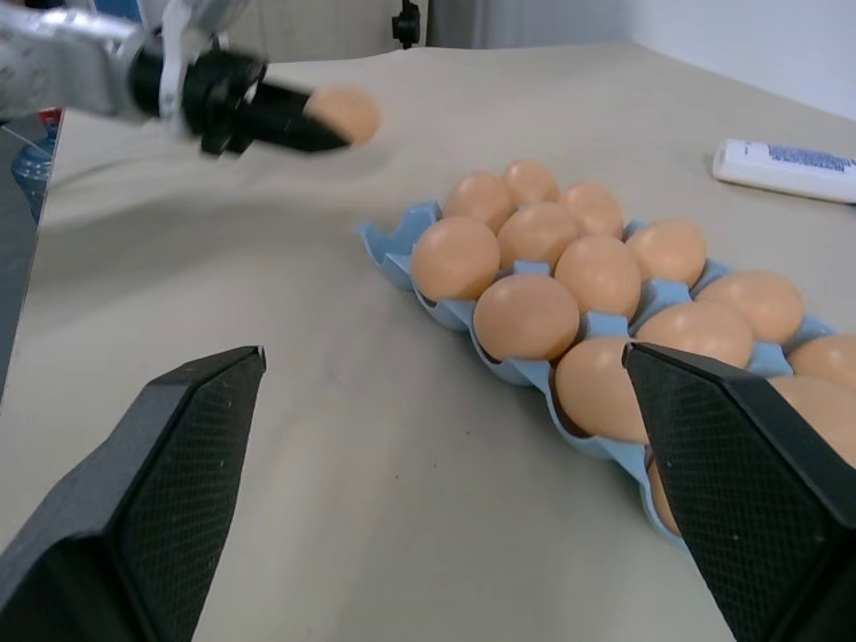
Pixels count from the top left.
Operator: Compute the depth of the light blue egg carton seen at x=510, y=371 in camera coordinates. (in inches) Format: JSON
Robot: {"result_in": 9.4}
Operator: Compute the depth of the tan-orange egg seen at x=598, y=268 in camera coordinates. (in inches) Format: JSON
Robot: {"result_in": 10.2}
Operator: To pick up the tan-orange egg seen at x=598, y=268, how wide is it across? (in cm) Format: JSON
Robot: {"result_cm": 4.1}
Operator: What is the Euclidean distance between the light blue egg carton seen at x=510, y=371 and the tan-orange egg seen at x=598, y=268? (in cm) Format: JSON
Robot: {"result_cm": 7.1}
